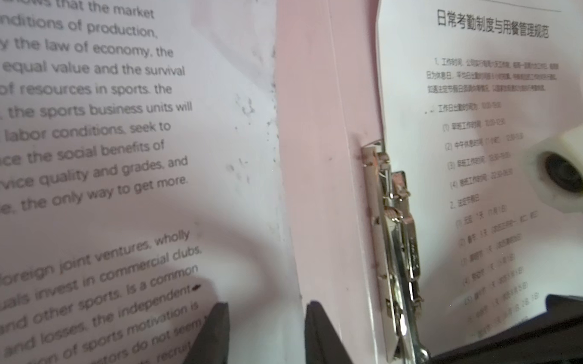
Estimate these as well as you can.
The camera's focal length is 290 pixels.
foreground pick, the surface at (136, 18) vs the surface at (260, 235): the surface at (136, 18)
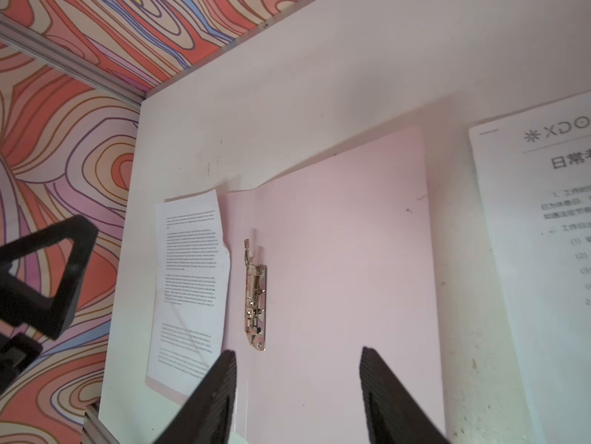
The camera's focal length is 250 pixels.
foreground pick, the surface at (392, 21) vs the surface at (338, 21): the surface at (392, 21)
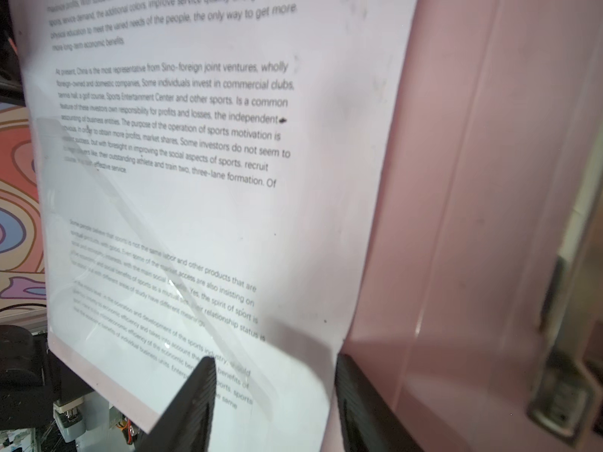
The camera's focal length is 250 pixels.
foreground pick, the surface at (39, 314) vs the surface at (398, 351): the surface at (398, 351)
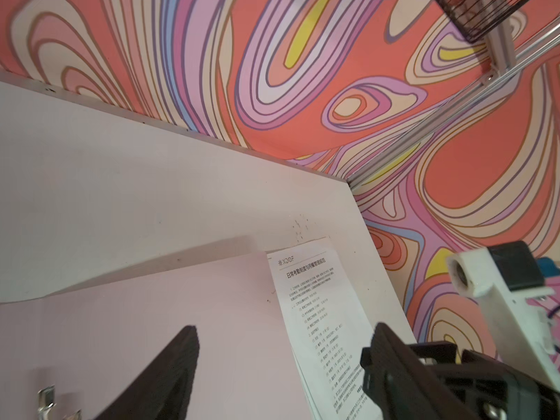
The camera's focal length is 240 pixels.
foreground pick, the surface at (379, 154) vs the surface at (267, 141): the surface at (267, 141)
